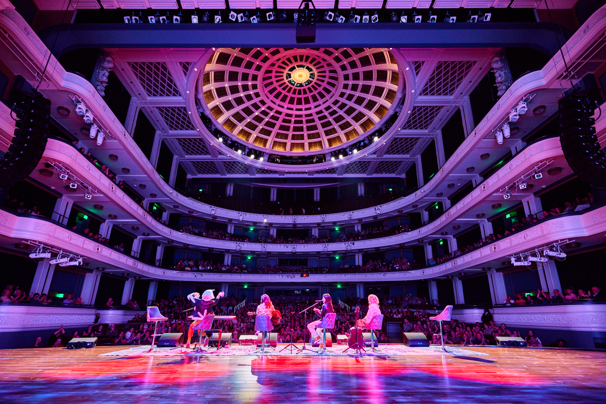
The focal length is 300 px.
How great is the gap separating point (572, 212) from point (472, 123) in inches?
385

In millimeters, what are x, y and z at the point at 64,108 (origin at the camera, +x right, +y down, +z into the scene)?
(-11150, -4393, 13930)

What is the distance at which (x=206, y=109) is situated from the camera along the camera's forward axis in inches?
906

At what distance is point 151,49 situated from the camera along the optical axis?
55.5ft

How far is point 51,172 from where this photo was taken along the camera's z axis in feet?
44.5

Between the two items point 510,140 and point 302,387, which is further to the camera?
point 510,140

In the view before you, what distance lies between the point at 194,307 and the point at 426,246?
23108 mm

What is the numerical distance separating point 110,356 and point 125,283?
16.9 meters

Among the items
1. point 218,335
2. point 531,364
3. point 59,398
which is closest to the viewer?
point 59,398

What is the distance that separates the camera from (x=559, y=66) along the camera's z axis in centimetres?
1177

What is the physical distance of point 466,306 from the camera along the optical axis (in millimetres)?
19094

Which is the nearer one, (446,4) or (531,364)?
(531,364)

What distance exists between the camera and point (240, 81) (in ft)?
78.6

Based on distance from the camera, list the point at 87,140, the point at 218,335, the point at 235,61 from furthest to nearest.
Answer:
the point at 235,61, the point at 87,140, the point at 218,335

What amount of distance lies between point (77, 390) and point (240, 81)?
23370 millimetres

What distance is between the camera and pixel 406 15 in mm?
13914

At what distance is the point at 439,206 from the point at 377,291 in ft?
34.2

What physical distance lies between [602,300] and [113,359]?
16.4 meters

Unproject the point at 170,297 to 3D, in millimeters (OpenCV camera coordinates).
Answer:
(-12546, 9106, 28266)

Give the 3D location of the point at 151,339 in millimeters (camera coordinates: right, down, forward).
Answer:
(-7417, 6751, 14602)

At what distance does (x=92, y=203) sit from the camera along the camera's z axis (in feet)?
57.3

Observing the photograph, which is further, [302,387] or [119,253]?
[119,253]

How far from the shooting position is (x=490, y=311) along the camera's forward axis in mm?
17375
